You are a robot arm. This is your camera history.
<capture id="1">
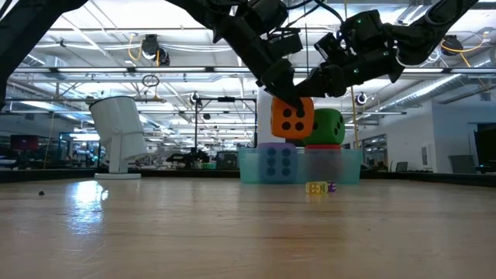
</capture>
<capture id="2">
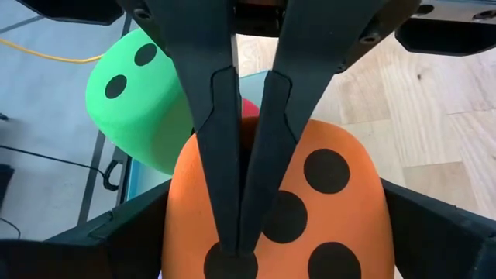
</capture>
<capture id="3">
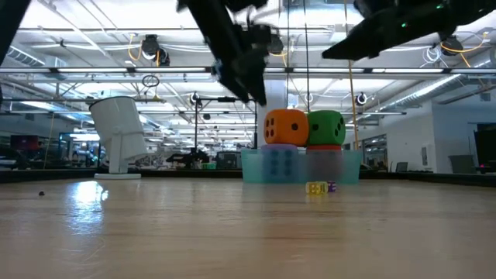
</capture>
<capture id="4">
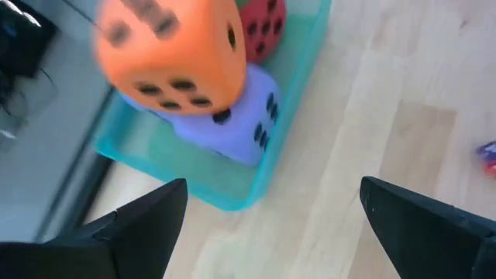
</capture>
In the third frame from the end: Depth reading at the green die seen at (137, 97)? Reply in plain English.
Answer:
I'd estimate 14.2cm.
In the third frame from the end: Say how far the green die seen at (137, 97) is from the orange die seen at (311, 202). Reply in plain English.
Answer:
They're about 11.2cm apart.
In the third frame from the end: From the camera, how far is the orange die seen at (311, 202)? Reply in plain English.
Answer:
Close to 8.7cm.
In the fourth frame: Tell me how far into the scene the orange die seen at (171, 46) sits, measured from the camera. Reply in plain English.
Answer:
It's 13.1cm away.
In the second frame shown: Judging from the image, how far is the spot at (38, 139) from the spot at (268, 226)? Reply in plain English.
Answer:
Just about 234.1cm.
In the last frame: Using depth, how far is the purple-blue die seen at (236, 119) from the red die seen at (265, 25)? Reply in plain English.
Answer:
Roughly 11.1cm.
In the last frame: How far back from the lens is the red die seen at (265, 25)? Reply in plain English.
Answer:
I'd say 24.6cm.
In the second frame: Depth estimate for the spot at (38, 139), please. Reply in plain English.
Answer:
Roughly 182.5cm.
